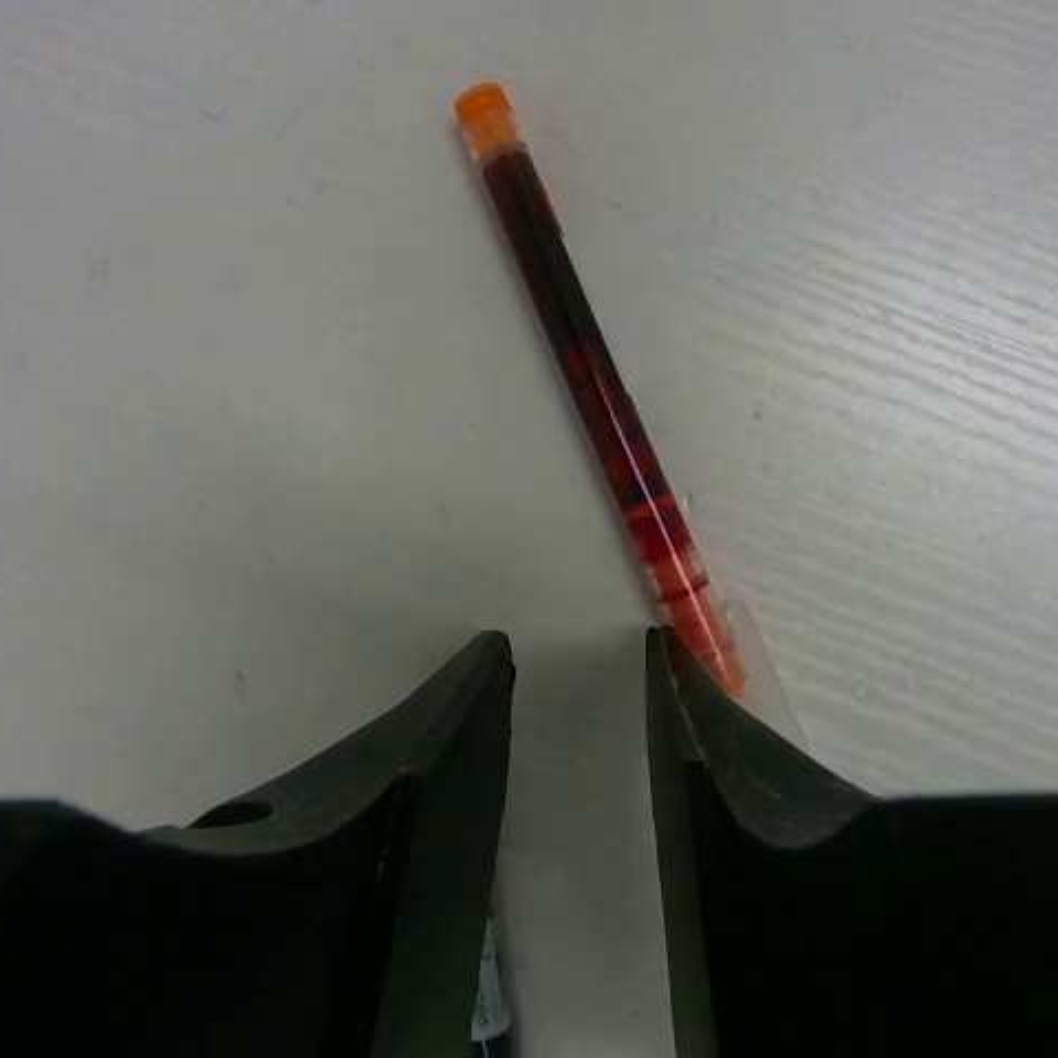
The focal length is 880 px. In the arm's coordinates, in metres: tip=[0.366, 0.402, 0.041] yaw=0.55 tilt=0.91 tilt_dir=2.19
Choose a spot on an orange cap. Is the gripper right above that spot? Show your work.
Orange cap: at (483, 104)
Going straight down, the gripper lands at: (581, 644)
Gap right in the image ≈ -0.015 m
Gap up in the image ≈ 0.094 m
Image right, in the arm's axes = (cos(yaw), sin(yaw)) = (cos(0.55), sin(0.55)) = (0.853, 0.523)
Image up, in the arm's axes = (-sin(yaw), cos(yaw)) = (-0.523, 0.853)
Move = gap right * image right + gap up * image up = -0.015 * (0.853, 0.523) + 0.094 * (-0.523, 0.853) = (-0.062, 0.072) m
New position = tip + move = (0.366, 0.402) + (-0.062, 0.072) = (0.304, 0.474) m
Distance to move = sqrt((-0.062)^2 + 0.072^2) = 0.095 m
Lined up (within 0.02 m)? 0.095 >= 0.02, so no
